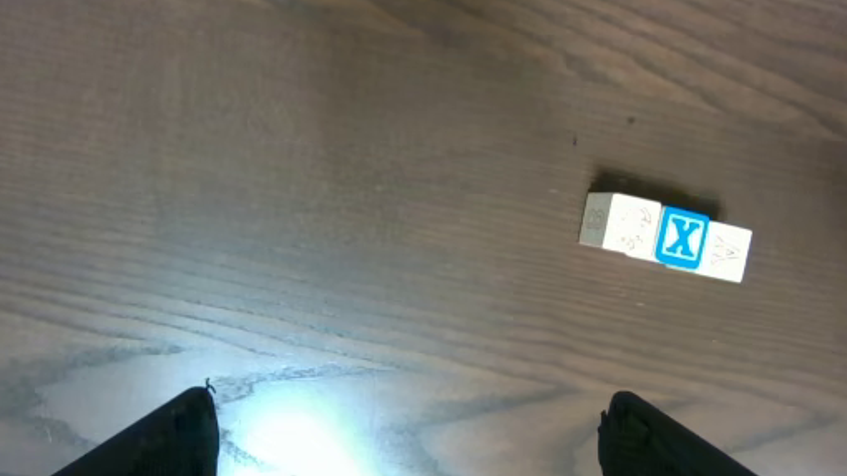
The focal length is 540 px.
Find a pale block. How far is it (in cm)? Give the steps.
Location: (726, 251)
Endpoints: (718, 277), (731, 225)
Size in the image = sqrt((731 - 718)**2 + (277 - 225)**2) = 54 px
Physical size ~ 2.9 cm
Depth = focal length * physical size / size in the image = 540 * 2.9 / 54 = 29.0 cm
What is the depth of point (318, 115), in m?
0.28
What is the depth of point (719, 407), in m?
0.34
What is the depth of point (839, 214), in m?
0.35
